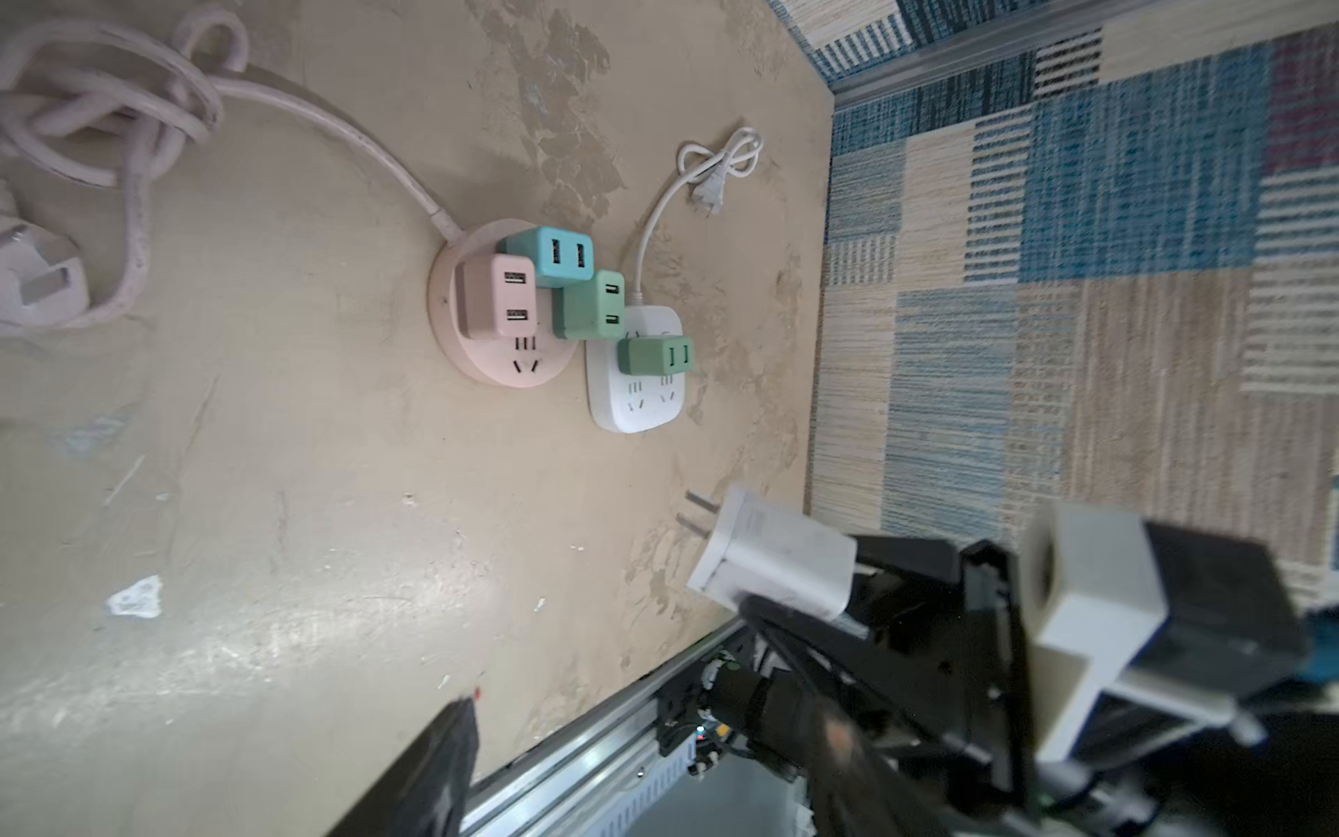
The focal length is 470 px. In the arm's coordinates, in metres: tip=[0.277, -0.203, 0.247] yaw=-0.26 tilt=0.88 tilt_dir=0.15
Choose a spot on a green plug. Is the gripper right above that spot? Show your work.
Green plug: at (648, 356)
Spot straight below the gripper: (305, 460)
Error right in the picture: about 0.203 m
Error up in the picture: about 0.046 m
Picture right, in the arm's axes = (cos(yaw), sin(yaw)) = (cos(-0.26), sin(-0.26)) = (0.966, -0.257)
Picture up, in the arm's axes = (-sin(yaw), cos(yaw)) = (0.257, 0.966)
Move = error right * picture right + error up * picture up = 0.203 * (0.966, -0.257) + 0.046 * (0.257, 0.966) = (0.208, -0.008) m
Goal = tip + move = (0.277, -0.203) + (0.208, -0.008) = (0.485, -0.211) m
Length of the move = sqrt(0.208^2 + (-0.008)^2) = 0.208 m
Lined up (within 0.02 m)? 0.208 >= 0.02, so no
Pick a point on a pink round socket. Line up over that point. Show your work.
Pink round socket: at (509, 361)
Spot straight below the gripper: (305, 460)
Error right in the picture: about 0.107 m
Error up in the picture: about 0.045 m
Picture right, in the arm's axes = (cos(yaw), sin(yaw)) = (cos(-0.26), sin(-0.26)) = (0.966, -0.257)
Picture up, in the arm's axes = (-sin(yaw), cos(yaw)) = (0.257, 0.966)
Move = error right * picture right + error up * picture up = 0.107 * (0.966, -0.257) + 0.045 * (0.257, 0.966) = (0.115, 0.016) m
Goal = tip + move = (0.277, -0.203) + (0.115, 0.016) = (0.392, -0.187) m
Length of the move = sqrt(0.115^2 + 0.016^2) = 0.116 m
Lined up before the move (within 0.02 m)? 0.116 >= 0.02, so no
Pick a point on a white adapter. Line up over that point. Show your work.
White adapter: at (634, 402)
Spot straight below the gripper: (305, 460)
Error right in the picture: about 0.222 m
Error up in the picture: about 0.007 m
Picture right, in the arm's axes = (cos(yaw), sin(yaw)) = (cos(-0.26), sin(-0.26)) = (0.966, -0.257)
Picture up, in the arm's axes = (-sin(yaw), cos(yaw)) = (0.257, 0.966)
Move = error right * picture right + error up * picture up = 0.222 * (0.966, -0.257) + 0.007 * (0.257, 0.966) = (0.216, -0.050) m
Goal = tip + move = (0.277, -0.203) + (0.216, -0.050) = (0.493, -0.253) m
Length of the move = sqrt(0.216^2 + (-0.050)^2) = 0.222 m
Lined up before the move (within 0.02 m)? 0.222 >= 0.02, so no
